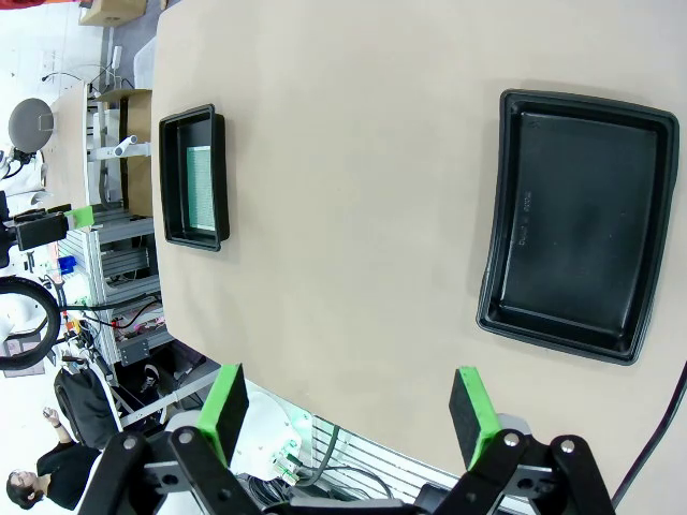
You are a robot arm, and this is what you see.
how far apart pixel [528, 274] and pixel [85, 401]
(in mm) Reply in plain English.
Pixel [85, 401] lies at a distance from pixel [528, 274] of about 1764 mm.
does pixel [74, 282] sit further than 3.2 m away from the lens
no
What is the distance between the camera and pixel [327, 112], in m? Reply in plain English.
The estimated depth of pixel [327, 112] from the camera is 0.373 m.
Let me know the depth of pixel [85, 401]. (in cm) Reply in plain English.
From where the picture was taken, pixel [85, 401] is about 134.6 cm away.
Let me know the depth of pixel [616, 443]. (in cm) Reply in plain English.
The z-distance from the camera to pixel [616, 443] is 26.7 cm.
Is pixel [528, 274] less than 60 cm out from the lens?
yes
